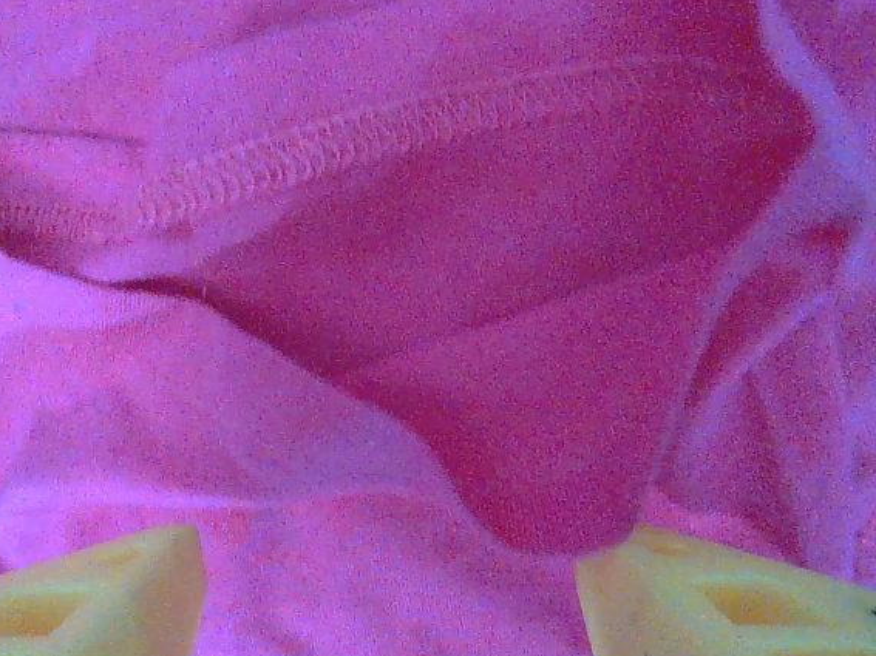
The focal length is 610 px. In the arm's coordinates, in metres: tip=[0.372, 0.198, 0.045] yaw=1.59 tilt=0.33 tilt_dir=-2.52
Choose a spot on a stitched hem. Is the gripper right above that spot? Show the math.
Stitched hem: pixel (351, 136)
Spot straight below the gripper: (411, 486)
Gap right in the picture ≈ -0.010 m
Gap up in the picture ≈ 0.065 m
Picture right, in the arm's axes = (cos(yaw), sin(yaw)) = (cos(1.59), sin(1.59)) = (-0.019, 1.000)
Picture up, in the arm's axes = (-sin(yaw), cos(yaw)) = (-1.000, -0.019)
Move = gap right * picture right + gap up * picture up = -0.010 * (-0.019, 1.000) + 0.065 * (-1.000, -0.019) = (-0.065, -0.011) m
Goal = tip + move = (0.372, 0.198) + (-0.065, -0.011) = (0.307, 0.187) m
Length of the move = sqrt((-0.065)^2 + (-0.011)^2) = 0.066 m
Lined up (within 0.02 m)? 0.066 >= 0.02, so no
